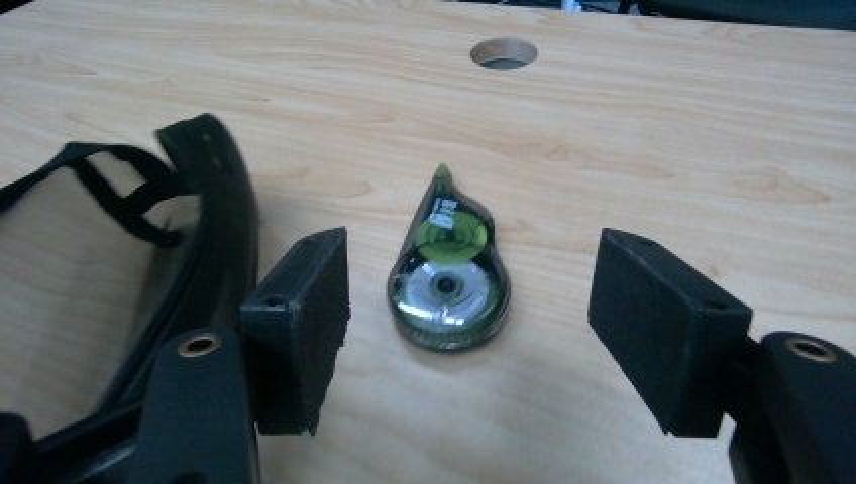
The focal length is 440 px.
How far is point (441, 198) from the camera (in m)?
0.208
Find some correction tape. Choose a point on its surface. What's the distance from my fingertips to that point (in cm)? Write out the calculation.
Where the fingertips would meet: at (461, 267), depth ≈ 11.2 cm
Correction tape: at (447, 287), depth ≈ 17.3 cm
Ahead = object depth − fingertip depth = 17.3 − 11.2 = 6.1 cm
Right of the fingertips ≈ -0.1 cm
Down from the fingertips ≈ 1.2 cm
Distance = √(ahead² + right² + down²) = √(6.1² + (-0.1)² + 1.2²) = 6.2 cm
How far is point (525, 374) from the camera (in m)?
0.162
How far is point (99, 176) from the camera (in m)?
0.181
